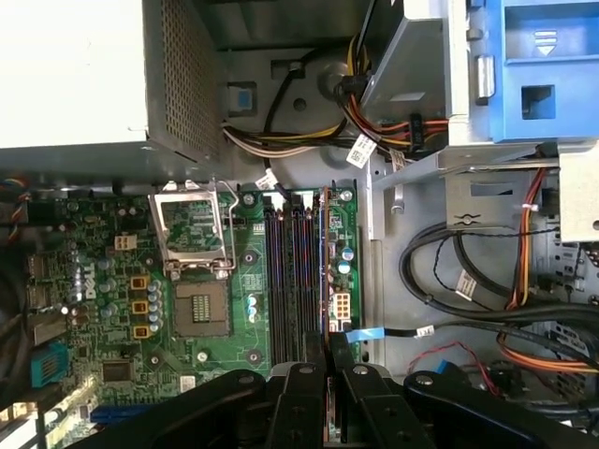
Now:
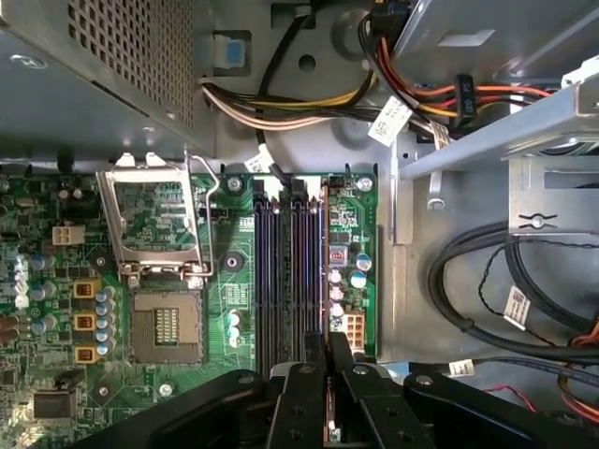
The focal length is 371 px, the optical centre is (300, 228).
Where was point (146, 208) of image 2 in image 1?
[182, 219]
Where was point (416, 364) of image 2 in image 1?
[390, 330]
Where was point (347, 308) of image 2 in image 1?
[337, 289]
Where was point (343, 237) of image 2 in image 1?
[331, 235]
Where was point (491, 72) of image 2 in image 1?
[436, 110]
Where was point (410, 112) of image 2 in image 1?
[375, 144]
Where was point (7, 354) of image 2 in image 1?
[80, 334]
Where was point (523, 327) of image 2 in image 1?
[470, 299]
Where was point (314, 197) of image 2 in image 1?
[308, 207]
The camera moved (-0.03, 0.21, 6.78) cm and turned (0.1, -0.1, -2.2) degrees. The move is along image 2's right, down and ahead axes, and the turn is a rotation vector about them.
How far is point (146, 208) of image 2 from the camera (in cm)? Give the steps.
In image 1: (182, 219)
Lens distortion: small
Without the rotation = (182, 219) rotated by (-0.1, 0.1, 2.2) degrees = (183, 215)
Shift in x = 183 - 146 = 37 px
Pixels from centre = 183 - 300 = -117 px
Depth = (focal length × move right - pixels from centre × move ahead) / shift = (371 × (-0.03) - (-117) × 6.78) / 37 = (-11.13 - (-793.26)) / 37 = 782.13 / 37 = 21.1 cm
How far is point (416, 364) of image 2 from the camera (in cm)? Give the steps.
In image 1: (390, 330)
Lens distortion: small
Without the rotation = (390, 330) rotated by (-0.1, 0.1, 2.2) degrees = (387, 334)
Shift in y = 334 - 364 = -30 px
Pixels from centre = 334 - 228 = 106 px
Depth = (focal length × move down - pixels from centre × move ahead) / shift = (371 × 0.21 - 106 × 6.78) / (-30) = (77.91 - 718.68) / (-30) = -640.77 / (-30) = 21.4 cm
